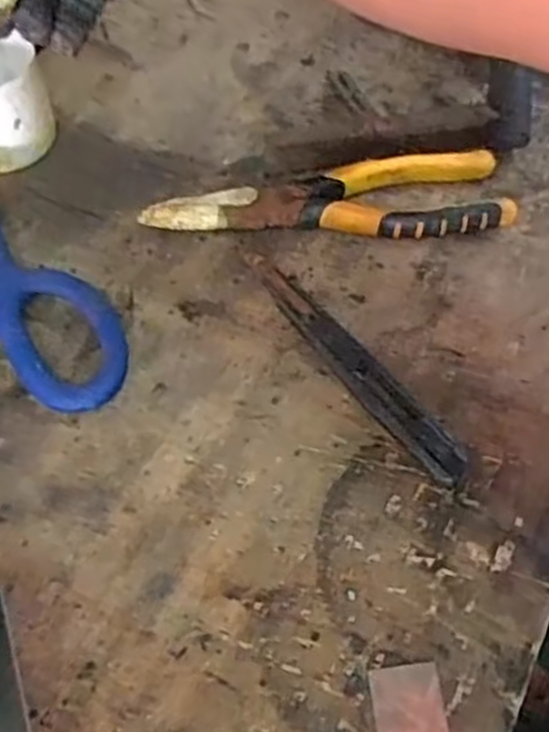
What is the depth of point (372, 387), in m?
0.352
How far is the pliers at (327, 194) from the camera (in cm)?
41.1
